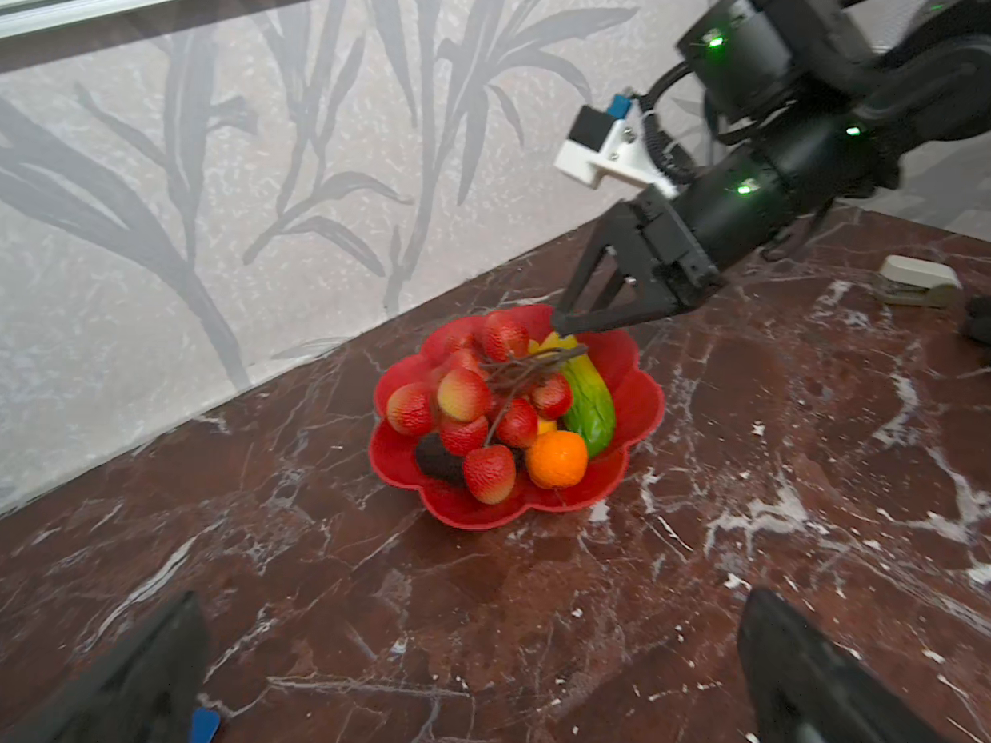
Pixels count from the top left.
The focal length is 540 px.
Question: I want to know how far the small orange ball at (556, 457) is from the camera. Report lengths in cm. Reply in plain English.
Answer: Roughly 41.3 cm from the viewpoint.

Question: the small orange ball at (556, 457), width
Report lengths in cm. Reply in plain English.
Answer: Probably around 4.9 cm.

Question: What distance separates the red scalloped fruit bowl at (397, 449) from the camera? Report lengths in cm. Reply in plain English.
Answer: Maybe 47.0 cm.

